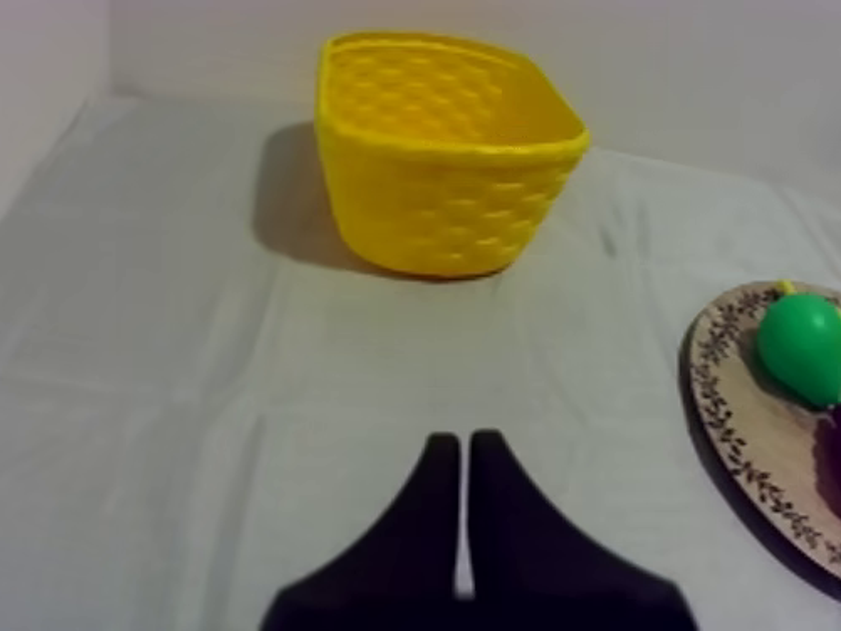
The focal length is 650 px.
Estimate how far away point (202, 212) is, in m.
0.492
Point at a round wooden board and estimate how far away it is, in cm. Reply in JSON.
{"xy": [767, 432], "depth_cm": 39.6}
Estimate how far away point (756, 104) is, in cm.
66.5
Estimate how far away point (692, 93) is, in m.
0.660
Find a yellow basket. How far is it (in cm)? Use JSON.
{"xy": [469, 193], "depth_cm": 41.3}
